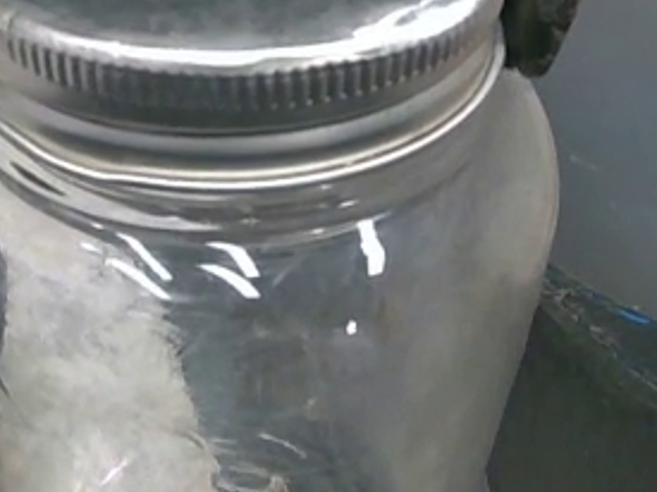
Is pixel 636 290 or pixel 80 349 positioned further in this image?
pixel 636 290

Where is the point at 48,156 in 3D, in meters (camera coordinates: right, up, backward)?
(-0.023, 0.007, -0.074)

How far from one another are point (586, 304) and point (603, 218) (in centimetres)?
52.1

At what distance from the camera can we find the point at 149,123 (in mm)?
69

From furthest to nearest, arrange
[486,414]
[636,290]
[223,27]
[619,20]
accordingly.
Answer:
[619,20], [636,290], [486,414], [223,27]

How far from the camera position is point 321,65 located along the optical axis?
68 millimetres

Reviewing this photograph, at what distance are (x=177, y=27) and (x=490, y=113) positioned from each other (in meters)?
0.032

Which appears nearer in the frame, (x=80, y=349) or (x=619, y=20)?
(x=80, y=349)

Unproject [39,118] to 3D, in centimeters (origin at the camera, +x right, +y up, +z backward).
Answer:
(-2.3, 1.0, -7.3)

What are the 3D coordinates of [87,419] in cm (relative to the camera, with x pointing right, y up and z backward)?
(-2.2, -1.6, -8.7)

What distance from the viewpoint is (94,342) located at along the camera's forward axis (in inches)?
3.18

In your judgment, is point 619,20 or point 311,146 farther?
point 619,20

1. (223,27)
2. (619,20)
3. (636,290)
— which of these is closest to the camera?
(223,27)

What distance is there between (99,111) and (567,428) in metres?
0.061

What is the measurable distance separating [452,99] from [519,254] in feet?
0.065

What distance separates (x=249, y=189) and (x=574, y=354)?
4.5cm

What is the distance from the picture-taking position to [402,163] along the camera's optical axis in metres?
0.077

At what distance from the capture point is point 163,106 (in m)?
0.068

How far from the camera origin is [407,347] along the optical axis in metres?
0.084

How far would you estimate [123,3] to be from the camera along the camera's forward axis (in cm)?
7.0

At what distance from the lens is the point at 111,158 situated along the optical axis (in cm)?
7.2

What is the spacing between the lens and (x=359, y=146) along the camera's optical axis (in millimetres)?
74
